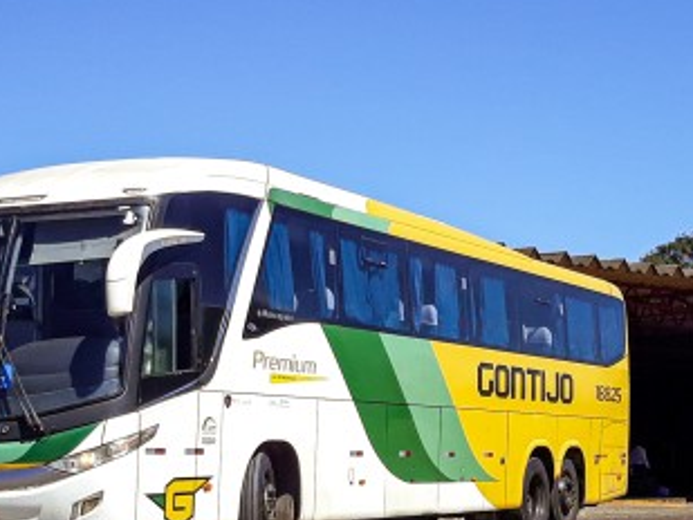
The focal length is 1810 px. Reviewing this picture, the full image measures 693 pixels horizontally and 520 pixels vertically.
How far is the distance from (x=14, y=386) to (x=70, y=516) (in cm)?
115

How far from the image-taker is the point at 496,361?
2090 centimetres

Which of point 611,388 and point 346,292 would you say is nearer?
point 346,292

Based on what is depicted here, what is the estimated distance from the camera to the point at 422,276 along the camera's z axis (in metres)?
19.3

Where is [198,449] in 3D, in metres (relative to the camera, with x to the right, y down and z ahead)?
(-1.23, 1.58, 15.14)

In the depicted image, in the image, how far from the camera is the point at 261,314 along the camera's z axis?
1597 centimetres

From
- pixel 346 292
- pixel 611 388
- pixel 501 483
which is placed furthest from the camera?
pixel 611 388

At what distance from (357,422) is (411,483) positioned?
4.67ft

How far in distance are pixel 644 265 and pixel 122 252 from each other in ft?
65.7

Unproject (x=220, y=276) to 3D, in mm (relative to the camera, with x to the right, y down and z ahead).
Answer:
(-1060, 143, 15440)

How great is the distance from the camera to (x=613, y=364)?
979 inches

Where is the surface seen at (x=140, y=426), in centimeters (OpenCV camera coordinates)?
(-165, 134, 1464)

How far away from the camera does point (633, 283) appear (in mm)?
33991

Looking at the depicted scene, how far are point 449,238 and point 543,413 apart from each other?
10.4 feet

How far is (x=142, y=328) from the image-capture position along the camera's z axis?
14.7 m

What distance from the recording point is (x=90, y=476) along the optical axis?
1442 cm

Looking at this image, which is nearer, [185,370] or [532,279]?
[185,370]

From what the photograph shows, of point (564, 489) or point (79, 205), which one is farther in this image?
point (564, 489)

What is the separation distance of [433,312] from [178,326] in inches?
197

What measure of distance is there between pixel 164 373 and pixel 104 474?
3.26 ft

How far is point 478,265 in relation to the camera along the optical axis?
20.9m

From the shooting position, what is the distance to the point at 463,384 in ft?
65.7

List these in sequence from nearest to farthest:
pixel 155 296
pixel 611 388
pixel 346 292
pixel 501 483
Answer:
pixel 155 296
pixel 346 292
pixel 501 483
pixel 611 388
